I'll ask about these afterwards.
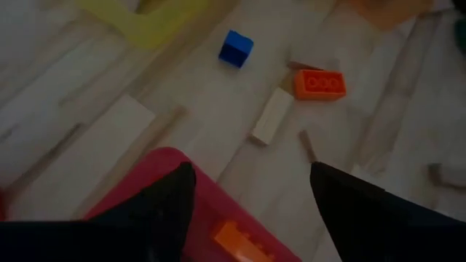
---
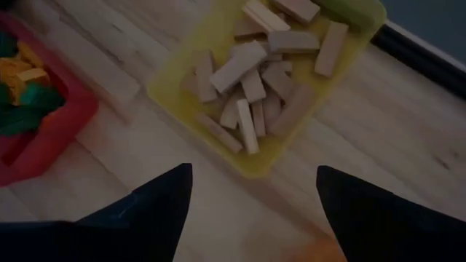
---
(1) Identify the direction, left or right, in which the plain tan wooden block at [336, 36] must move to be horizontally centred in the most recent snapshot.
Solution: left
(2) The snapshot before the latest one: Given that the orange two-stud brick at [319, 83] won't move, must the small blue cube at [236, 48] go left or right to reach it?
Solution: right
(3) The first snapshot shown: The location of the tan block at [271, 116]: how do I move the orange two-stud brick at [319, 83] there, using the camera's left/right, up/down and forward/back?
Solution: 6 cm left, 4 cm down, 2 cm back
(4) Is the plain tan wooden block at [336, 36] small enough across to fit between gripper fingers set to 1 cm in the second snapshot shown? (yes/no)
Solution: no
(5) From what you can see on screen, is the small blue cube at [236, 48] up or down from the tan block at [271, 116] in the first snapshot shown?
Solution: up
